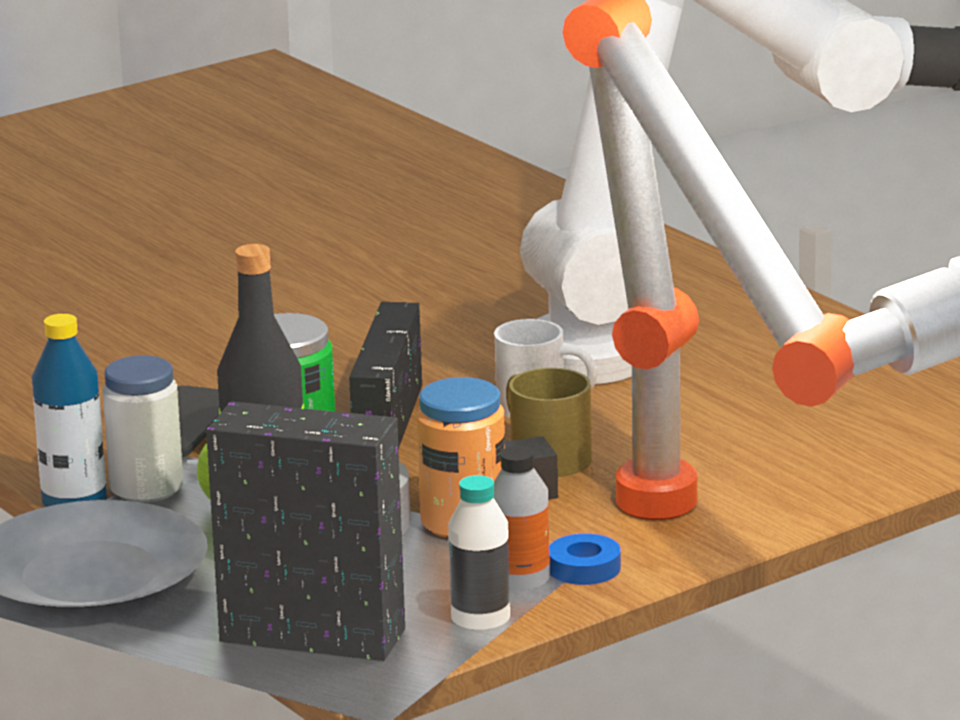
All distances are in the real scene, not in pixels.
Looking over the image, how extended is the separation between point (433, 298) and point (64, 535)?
0.663 metres

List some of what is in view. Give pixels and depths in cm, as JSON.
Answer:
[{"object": "mug", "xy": [553, 413], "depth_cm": 344.6}]

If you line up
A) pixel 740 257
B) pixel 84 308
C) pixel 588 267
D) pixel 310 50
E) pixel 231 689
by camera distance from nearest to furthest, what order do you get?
pixel 740 257 → pixel 588 267 → pixel 84 308 → pixel 231 689 → pixel 310 50

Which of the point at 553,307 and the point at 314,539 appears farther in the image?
the point at 553,307

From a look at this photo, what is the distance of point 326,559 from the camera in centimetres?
311.7

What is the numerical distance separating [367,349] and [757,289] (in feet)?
1.994

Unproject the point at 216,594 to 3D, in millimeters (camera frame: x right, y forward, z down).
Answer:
(-230, 3163, 205)

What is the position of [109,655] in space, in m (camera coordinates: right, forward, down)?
(-0.521, 5.100, 0.416)

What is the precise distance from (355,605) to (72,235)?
3.552ft

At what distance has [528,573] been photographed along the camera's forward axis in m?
3.253

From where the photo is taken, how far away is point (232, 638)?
3176mm

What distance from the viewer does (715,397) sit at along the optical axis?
3634 millimetres

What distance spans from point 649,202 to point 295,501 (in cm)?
44.6

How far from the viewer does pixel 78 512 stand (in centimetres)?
338.6

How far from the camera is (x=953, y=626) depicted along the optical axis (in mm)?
5113

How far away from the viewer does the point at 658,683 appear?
4983 mm

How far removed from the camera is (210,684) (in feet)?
16.452

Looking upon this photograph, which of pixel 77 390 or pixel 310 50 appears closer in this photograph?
pixel 77 390
